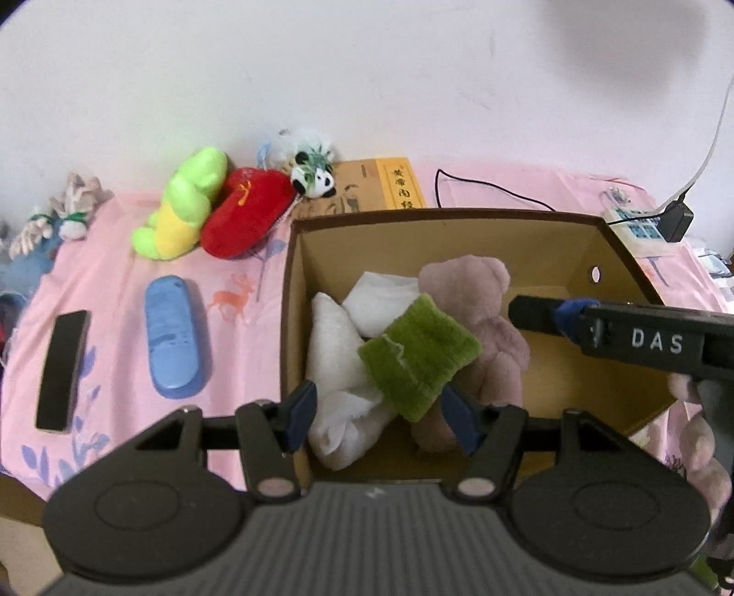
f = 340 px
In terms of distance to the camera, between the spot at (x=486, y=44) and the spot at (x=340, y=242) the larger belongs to the spot at (x=486, y=44).
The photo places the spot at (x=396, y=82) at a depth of 0.42 metres.
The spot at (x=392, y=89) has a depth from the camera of 0.43 metres.
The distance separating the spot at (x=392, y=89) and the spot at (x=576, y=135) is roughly 0.36 metres.
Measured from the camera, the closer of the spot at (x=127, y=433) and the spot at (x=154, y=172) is the spot at (x=127, y=433).
